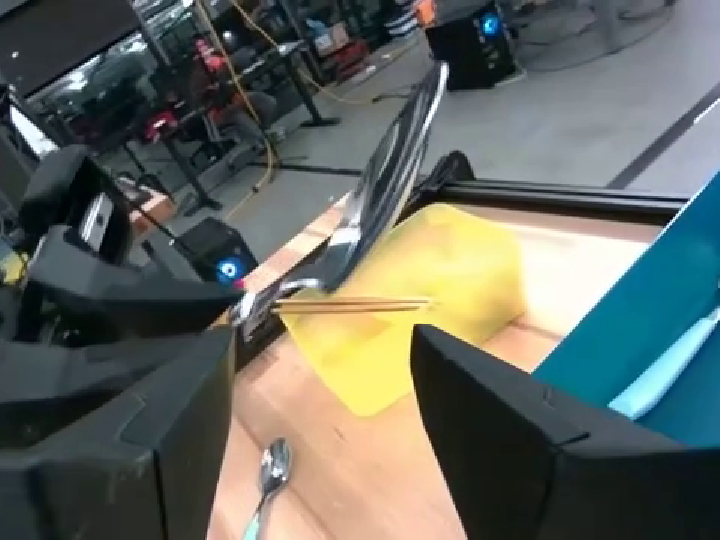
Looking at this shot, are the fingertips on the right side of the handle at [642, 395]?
no
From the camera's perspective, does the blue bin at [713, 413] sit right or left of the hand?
right
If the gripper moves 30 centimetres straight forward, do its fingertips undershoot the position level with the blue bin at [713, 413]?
no
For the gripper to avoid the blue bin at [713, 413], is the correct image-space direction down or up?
up
